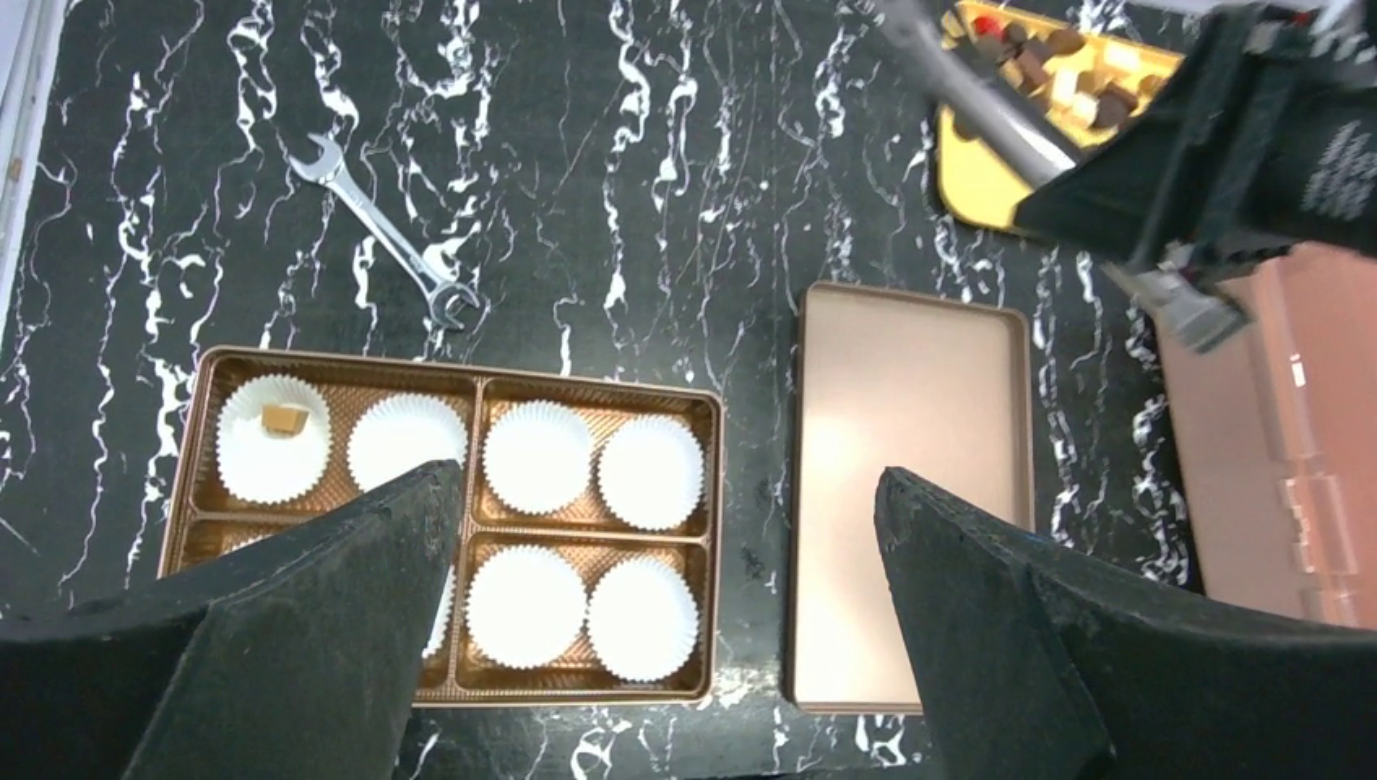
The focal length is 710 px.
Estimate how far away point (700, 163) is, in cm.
56.2
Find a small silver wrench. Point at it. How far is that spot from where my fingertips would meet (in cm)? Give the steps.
Where the fingertips would meet: pixel (664, 480), depth ~ 14.9 cm
Small silver wrench: pixel (447, 293), depth ~ 49.8 cm
Ahead = object depth - fingertip depth = 49.8 - 14.9 = 34.9 cm
Right of the fingertips ~ -16.0 cm
Down from the fingertips ~ -9.1 cm
Distance = sqrt(ahead**2 + right**2 + down**2) = sqrt(34.9**2 + (-16.0)**2 + (-9.1)**2) = 39.5 cm
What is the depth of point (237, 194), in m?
0.477
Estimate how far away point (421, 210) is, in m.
0.505
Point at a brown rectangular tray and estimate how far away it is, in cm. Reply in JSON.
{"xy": [213, 520], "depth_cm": 40.4}
